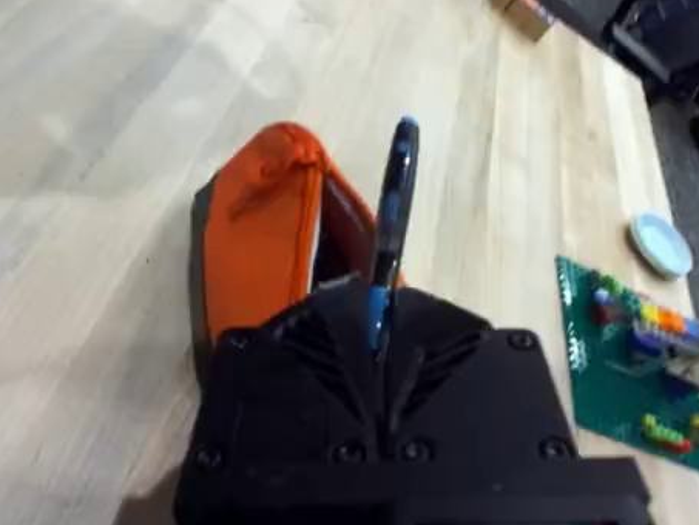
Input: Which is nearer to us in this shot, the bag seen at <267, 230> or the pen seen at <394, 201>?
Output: the pen
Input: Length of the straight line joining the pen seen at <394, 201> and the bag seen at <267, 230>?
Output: approx. 100 mm
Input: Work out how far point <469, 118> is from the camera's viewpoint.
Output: approx. 559 mm
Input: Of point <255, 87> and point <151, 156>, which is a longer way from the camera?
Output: point <255, 87>
